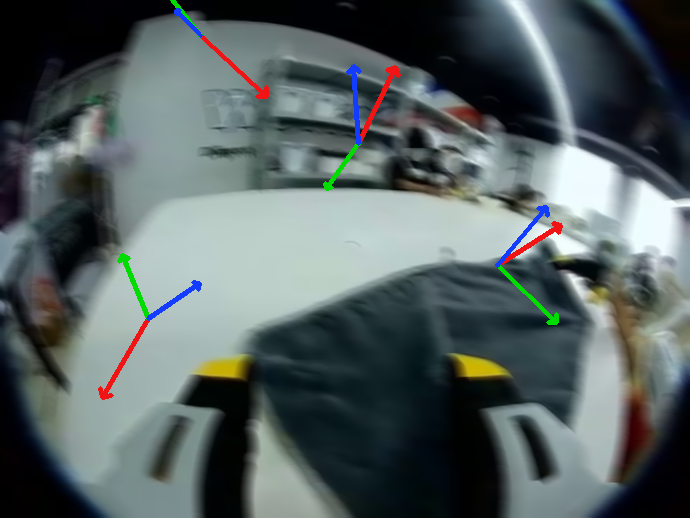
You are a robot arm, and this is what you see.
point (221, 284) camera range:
11 inches.
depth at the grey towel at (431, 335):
8 inches.
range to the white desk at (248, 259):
14 inches.
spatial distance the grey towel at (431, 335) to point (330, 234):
13 inches.
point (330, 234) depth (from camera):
19 inches.
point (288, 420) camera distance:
5 inches.
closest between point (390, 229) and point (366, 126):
Point (390, 229).
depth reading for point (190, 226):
18 inches.
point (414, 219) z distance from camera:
28 inches.
